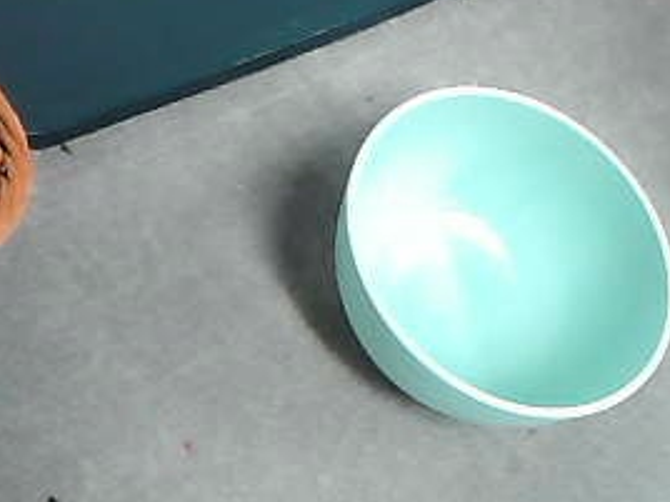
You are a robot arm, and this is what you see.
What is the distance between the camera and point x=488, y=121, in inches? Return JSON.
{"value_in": 15.8}
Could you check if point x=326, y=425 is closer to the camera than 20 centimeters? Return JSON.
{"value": false}
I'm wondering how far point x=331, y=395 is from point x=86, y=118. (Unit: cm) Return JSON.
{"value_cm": 12.4}
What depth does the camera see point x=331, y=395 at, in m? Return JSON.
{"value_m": 0.380}
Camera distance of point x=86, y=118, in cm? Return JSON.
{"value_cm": 39.0}
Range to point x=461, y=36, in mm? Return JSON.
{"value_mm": 480}
